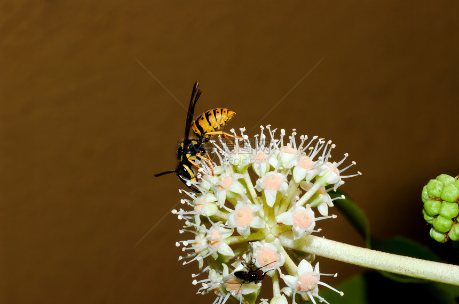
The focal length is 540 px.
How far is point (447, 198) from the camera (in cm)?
7.6
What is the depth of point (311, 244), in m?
0.08
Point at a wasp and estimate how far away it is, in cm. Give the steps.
Pixel: (203, 137)
Endpoints: (181, 181), (210, 109)
Span in pixels = sqrt((210 - 181)^2 + (181 - 109)^2) = 78 px
Physical span ≈ 1.3 cm
Depth = focal length * physical span / span in pixels = 540 * 1.3 / 78 = 9.0 cm
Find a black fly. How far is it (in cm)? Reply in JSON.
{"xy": [247, 274], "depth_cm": 7.6}
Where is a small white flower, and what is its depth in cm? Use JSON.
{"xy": [299, 220], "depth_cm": 7.3}
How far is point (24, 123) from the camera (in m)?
0.13
